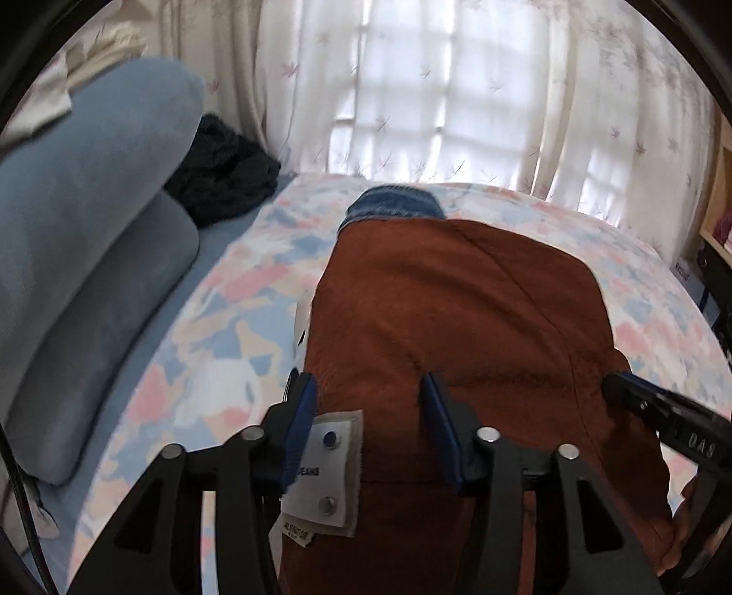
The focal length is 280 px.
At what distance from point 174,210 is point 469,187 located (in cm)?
85.2

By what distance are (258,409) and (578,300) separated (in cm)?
32.3

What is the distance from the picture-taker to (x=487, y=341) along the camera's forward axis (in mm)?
117

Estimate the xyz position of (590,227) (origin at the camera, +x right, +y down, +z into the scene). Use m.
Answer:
(0.759, -0.282, 0.693)

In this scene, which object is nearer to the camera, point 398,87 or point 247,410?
point 247,410

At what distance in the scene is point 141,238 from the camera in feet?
1.127

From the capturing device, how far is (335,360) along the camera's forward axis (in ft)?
0.362

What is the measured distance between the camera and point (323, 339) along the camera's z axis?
0.120 metres

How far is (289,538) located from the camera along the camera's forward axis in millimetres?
79

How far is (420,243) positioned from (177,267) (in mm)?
486

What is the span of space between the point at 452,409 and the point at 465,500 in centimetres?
3.7

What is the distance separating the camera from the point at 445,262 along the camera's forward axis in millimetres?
139

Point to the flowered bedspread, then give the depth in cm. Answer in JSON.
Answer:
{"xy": [220, 330], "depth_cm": 37.4}

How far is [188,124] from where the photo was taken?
294 mm

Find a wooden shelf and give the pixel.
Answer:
(718, 206)

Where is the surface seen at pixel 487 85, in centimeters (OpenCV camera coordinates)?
(39.8, -73.3, 63.0)

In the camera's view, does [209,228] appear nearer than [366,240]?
No

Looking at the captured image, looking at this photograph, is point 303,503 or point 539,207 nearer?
point 303,503

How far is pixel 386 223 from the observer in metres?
0.177

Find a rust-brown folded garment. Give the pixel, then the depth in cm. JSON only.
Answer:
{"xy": [458, 311], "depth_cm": 12.4}
